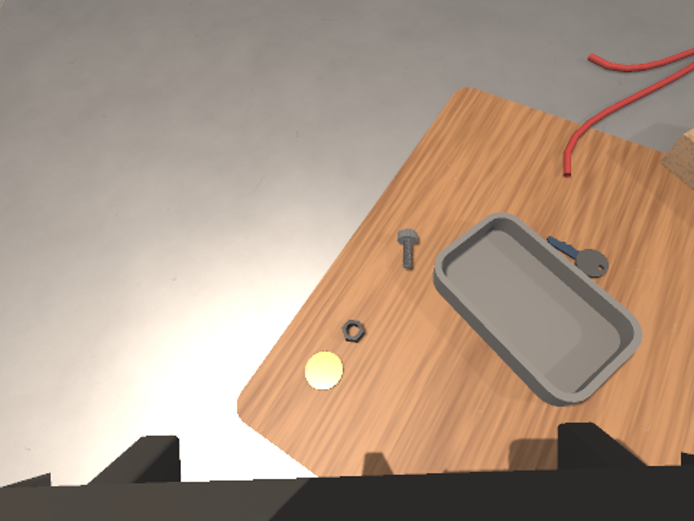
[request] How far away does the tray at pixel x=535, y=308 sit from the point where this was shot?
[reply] 25.0 cm
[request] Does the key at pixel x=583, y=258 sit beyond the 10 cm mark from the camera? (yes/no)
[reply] Yes
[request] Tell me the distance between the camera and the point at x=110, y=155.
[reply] 36.8 cm
